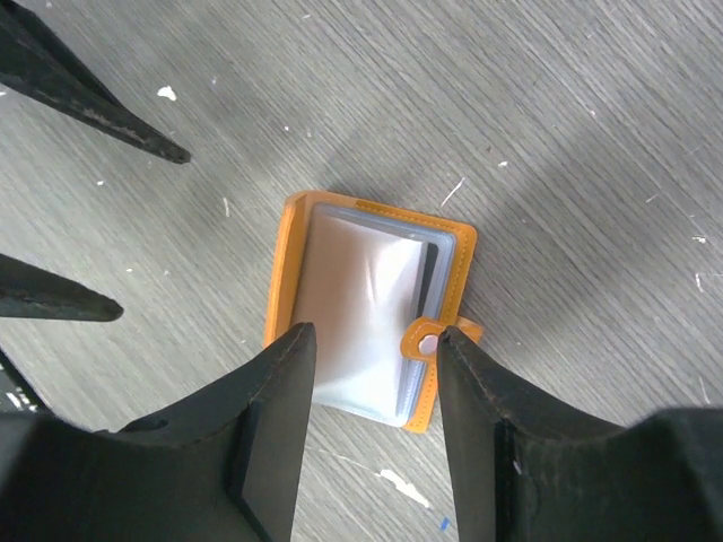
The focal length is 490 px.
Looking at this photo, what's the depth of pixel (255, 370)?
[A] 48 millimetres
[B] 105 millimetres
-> B
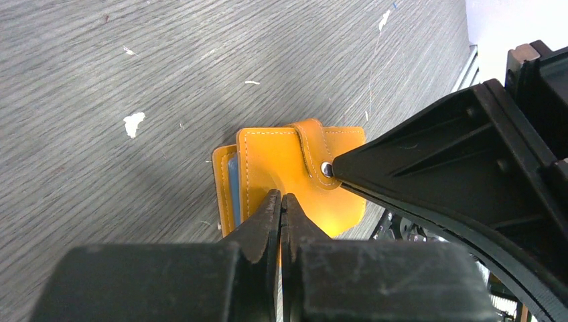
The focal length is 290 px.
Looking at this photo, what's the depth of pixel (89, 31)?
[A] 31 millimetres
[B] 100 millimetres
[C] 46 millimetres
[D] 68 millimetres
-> B
